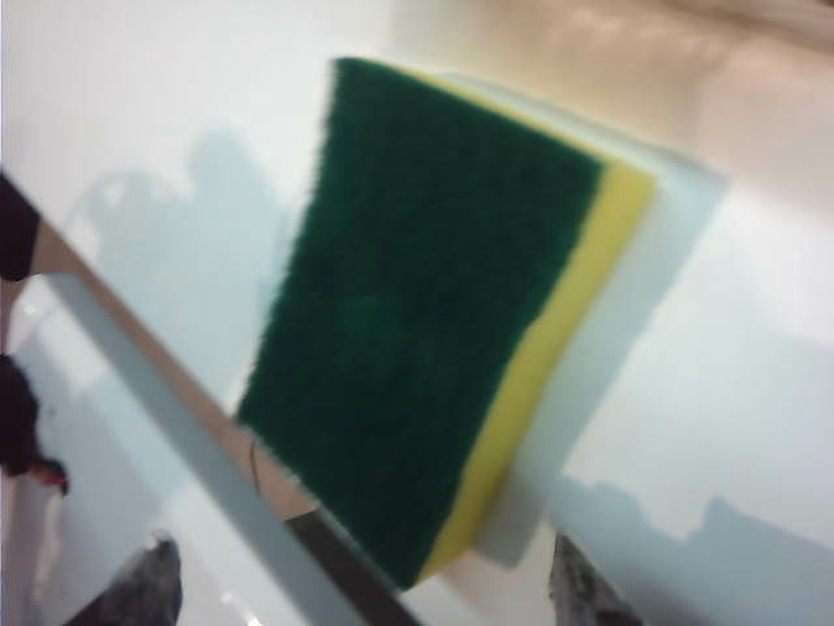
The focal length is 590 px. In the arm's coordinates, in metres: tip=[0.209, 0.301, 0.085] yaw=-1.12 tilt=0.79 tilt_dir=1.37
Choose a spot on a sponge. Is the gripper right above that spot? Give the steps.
Sponge: pixel (430, 367)
Going straight down, the gripper lands at: (509, 469)
Offset right in the picture ≈ -0.011 m
Offset up in the picture ≈ 0.022 m
Picture right, in the arm's axes = (cos(yaw), sin(yaw)) = (cos(-1.12), sin(-1.12)) = (0.436, -0.900)
Picture up, in the arm's axes = (-sin(yaw), cos(yaw)) = (0.900, 0.436)
Move = offset right · picture right + offset up · picture up = -0.011 · (0.436, -0.900) + 0.022 · (0.900, 0.436) = (0.015, 0.019) m
Target = tip + move = (0.209, 0.301) + (0.015, 0.019) = (0.224, 0.320) m
Length of the move = √(0.015² + 0.019²) = 0.024 m
Lined up (within 0.02 m)? 0.024 ≥ 0.02, so no
